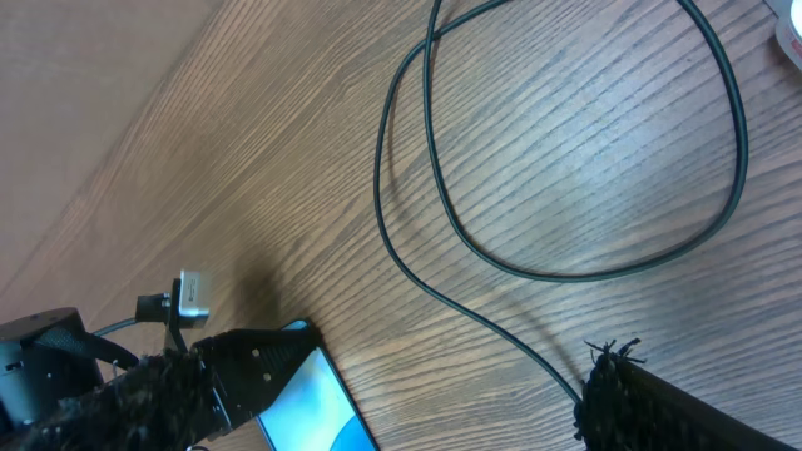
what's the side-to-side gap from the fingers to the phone left by 7.9 centimeters
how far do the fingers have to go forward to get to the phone approximately 19.4 centimeters
